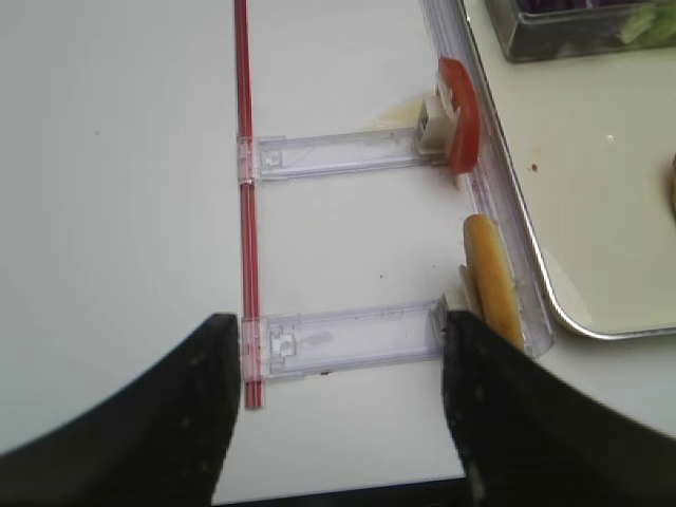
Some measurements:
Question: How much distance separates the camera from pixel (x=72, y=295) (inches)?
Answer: 13.5 inches

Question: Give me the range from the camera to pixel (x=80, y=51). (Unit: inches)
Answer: 17.2 inches

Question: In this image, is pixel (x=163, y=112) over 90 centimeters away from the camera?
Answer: No

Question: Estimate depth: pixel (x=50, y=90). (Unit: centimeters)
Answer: 41.9 centimeters

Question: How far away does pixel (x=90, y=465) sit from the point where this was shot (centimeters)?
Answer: 6.1 centimeters

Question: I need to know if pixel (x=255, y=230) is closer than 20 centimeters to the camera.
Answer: No

